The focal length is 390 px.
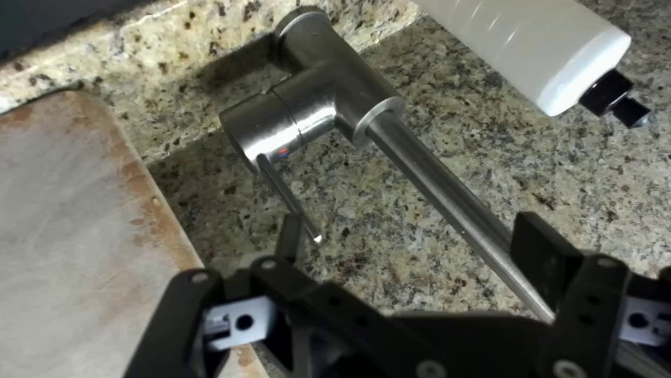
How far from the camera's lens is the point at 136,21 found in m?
0.228

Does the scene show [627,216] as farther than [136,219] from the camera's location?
Yes

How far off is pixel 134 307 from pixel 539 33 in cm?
28.4

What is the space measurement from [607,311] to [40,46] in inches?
10.93

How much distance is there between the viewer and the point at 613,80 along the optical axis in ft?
0.778

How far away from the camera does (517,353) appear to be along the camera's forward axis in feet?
0.276

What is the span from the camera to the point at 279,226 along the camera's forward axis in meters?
0.294

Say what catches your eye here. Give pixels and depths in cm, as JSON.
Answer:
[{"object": "brushed metal faucet", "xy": [336, 89], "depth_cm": 26.6}, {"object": "cutting board", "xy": [76, 226], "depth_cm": 20.3}, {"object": "black cap", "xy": [607, 92], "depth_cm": 23.8}]

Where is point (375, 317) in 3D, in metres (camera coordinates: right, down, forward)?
(0.009, 0.029, 0.086)

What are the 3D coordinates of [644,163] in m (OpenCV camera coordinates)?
(0.252, -0.021, 0.314)

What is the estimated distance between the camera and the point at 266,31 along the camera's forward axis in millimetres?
289

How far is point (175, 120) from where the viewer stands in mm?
299

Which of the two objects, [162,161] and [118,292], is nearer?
[118,292]

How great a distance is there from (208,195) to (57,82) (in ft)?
0.393

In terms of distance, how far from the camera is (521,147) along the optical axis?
324mm

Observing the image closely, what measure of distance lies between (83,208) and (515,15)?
11.23 inches

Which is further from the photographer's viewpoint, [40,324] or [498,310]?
[498,310]

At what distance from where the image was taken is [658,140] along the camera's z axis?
0.323 m
